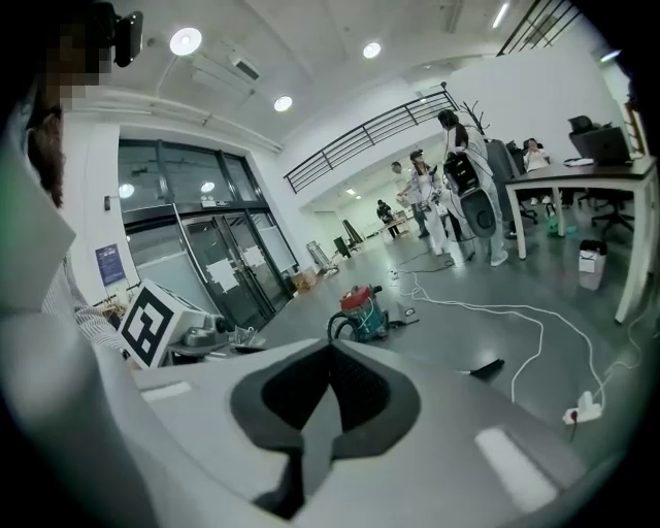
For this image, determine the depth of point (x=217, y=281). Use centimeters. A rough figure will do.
I'd estimate 242 cm.

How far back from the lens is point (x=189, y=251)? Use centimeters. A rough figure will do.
The depth is 210 cm.

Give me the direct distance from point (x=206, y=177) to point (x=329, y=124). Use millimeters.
Straight line: 4184 mm.

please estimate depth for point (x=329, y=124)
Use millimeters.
About 4277 mm from the camera.

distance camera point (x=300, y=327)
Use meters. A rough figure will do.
Around 2.16 m.

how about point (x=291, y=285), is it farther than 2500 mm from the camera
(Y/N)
Y

